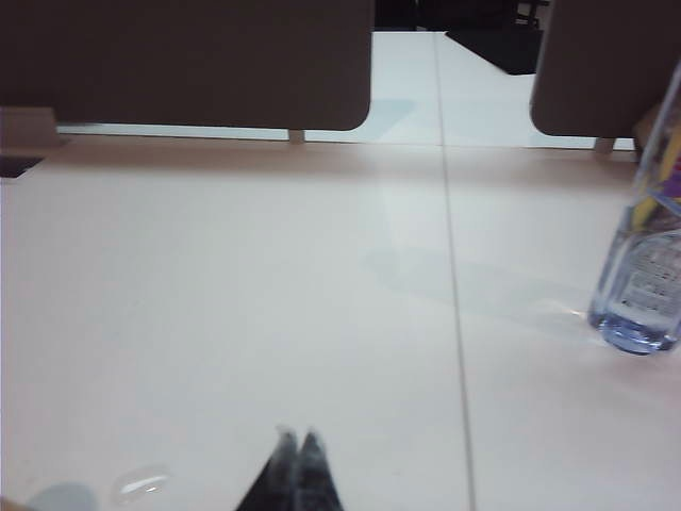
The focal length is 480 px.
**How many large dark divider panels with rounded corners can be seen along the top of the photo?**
Two panels

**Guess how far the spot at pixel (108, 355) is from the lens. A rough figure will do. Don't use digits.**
thirty-five centimetres

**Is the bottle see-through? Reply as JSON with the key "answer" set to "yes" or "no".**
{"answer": "yes"}

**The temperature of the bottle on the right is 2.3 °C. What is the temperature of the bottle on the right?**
The bottle's temperature is 2.3 °C.

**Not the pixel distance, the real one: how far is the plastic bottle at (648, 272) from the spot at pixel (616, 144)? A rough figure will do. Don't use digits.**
thirty-eight centimetres

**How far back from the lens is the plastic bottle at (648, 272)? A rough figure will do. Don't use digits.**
thirty-two centimetres

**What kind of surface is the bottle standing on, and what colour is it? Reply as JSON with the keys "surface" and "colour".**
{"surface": "tabletop", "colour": "white"}

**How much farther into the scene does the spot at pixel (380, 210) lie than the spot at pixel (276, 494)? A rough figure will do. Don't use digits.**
forty-four centimetres

